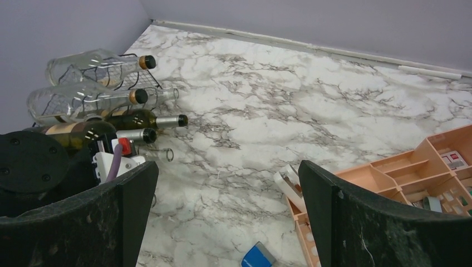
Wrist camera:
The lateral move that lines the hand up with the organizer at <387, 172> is 10.2 in to the right.
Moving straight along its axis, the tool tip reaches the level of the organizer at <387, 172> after 5.1 in.
